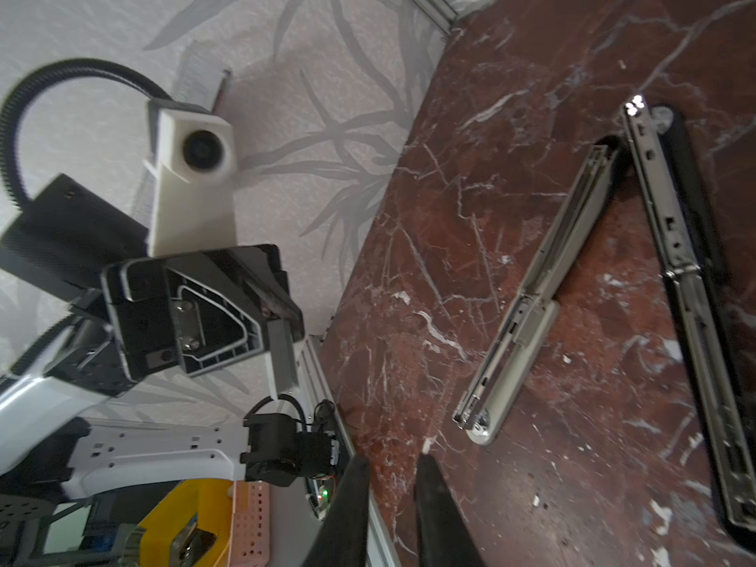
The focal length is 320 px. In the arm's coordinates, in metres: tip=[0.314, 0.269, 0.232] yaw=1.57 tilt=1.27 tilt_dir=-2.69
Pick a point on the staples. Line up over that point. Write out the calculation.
Staples: at (279, 358)
Where the gripper would land: (664, 484)
Error right in the picture ≈ -0.064 m
Error up in the picture ≈ 0.048 m
Picture right, in the arm's axes = (cos(yaw), sin(yaw)) = (cos(1.57), sin(1.57)) = (0.001, 1.000)
Picture up, in the arm's axes = (-sin(yaw), cos(yaw)) = (-1.000, 0.001)
Move = error right · picture right + error up · picture up = -0.064 · (0.001, 1.000) + 0.048 · (-1.000, 0.001) = (-0.048, -0.064) m
Target = tip + move = (0.314, 0.269) + (-0.048, -0.064) = (0.266, 0.205) m
Distance to move = √((-0.048)² + (-0.064)²) = 0.080 m
Lined up to begin with (within 0.02 m)? 0.080 ≥ 0.02, so no
